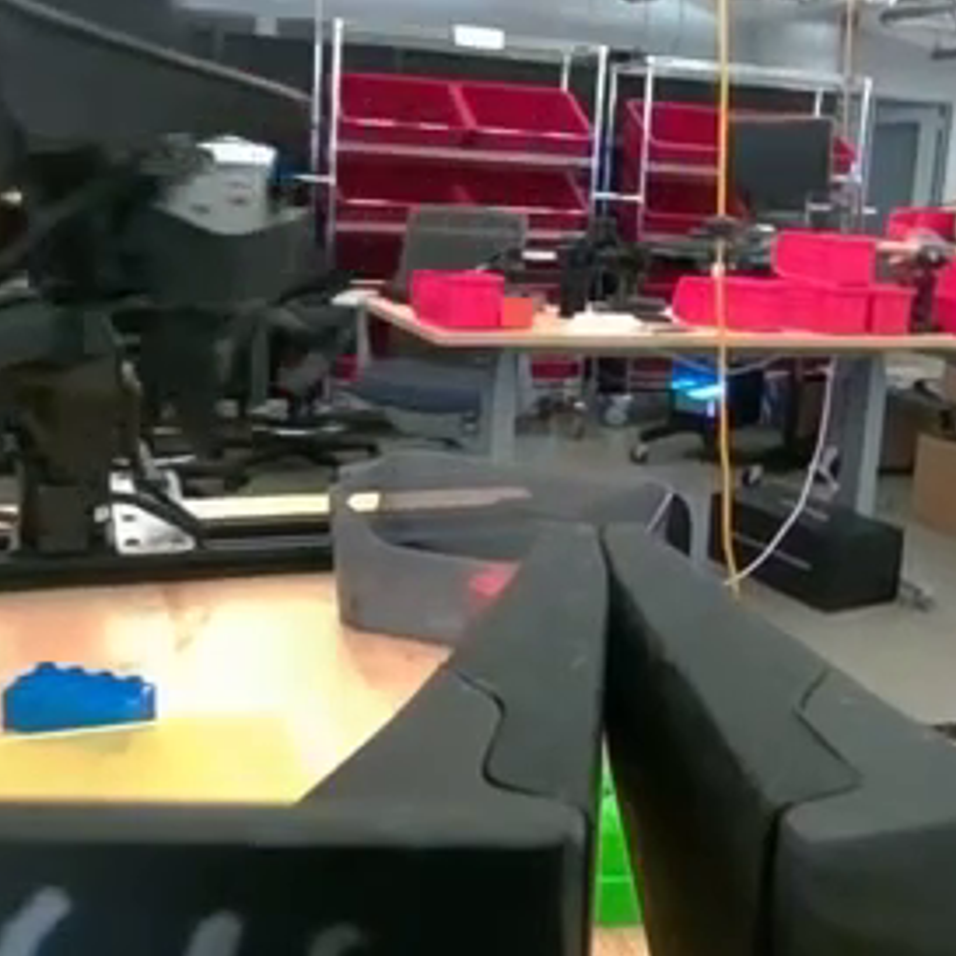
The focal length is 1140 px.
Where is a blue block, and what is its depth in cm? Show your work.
Position in the image: (68, 698)
Opposite edges: (5, 696), (152, 696)
Span in the image = 152 - 5 = 147 px
Physical span ≈ 6.7 cm
Depth = focal length * physical span / span in the image = 1140 * 6.7 / 147 = 52.0 cm
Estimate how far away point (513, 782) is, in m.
0.06
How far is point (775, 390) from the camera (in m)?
3.86
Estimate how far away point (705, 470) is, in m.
3.73
